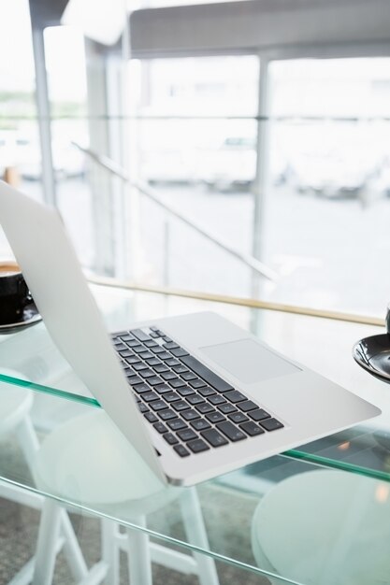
Comparing the laptop key at pixel (206, 374) with the metal railing at pixel (179, 215), the nearer to the camera is the laptop key.
